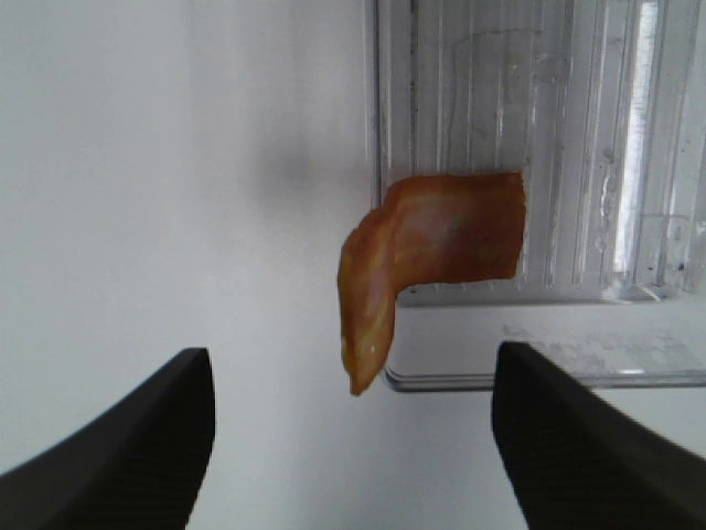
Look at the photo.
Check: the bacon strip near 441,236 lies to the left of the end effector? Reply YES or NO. NO
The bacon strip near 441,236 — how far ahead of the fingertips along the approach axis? I'd say 3.8 inches.
